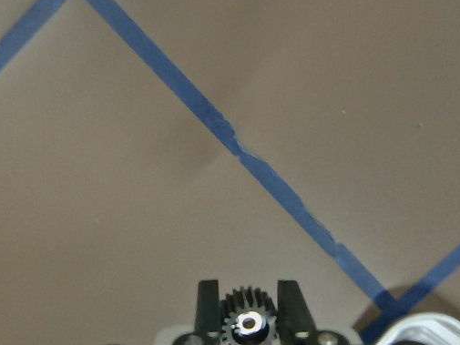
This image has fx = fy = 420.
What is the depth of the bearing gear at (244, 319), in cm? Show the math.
Real size ≈ 1.7 cm
Opposite edges: (222, 319), (275, 319)
Apparent size = 275 - 222 = 53 px
Depth = focal length * real size / apparent size = 420 * 1.7 / 53 = 13.5 cm
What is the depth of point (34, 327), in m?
0.24
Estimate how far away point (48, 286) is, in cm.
23.2
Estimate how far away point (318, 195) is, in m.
0.23
